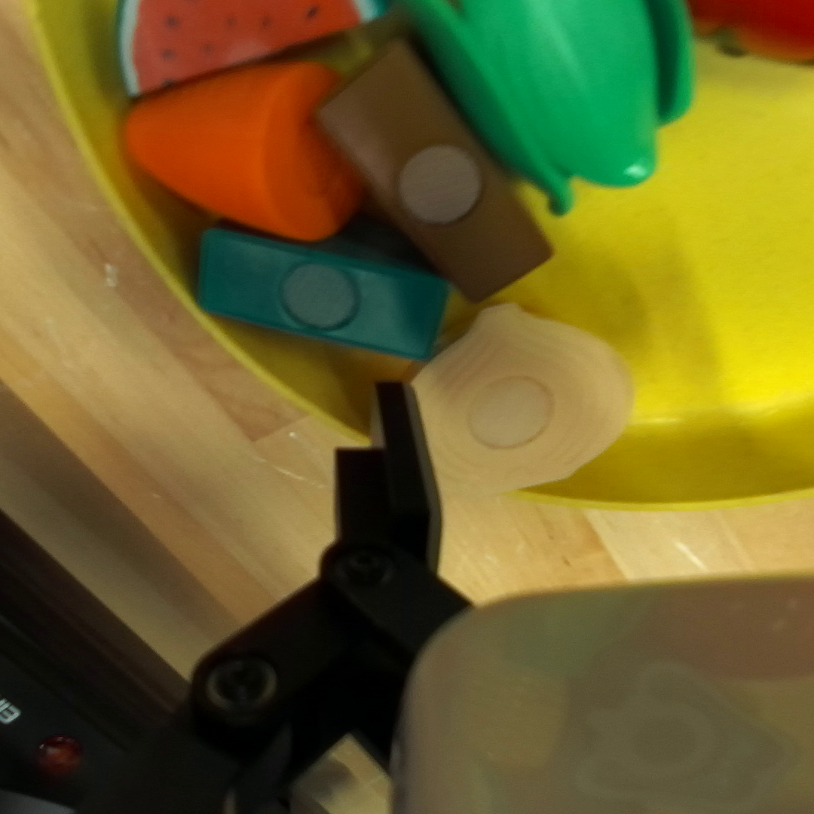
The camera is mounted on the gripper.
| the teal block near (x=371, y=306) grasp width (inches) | 0.8 |
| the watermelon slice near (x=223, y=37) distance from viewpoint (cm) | 14.4 |
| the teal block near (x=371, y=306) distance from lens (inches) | 6.5 |
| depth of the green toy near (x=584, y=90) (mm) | 137 |
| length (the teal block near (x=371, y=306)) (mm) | 51 |
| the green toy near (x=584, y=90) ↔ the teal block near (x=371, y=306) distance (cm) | 5.6 |
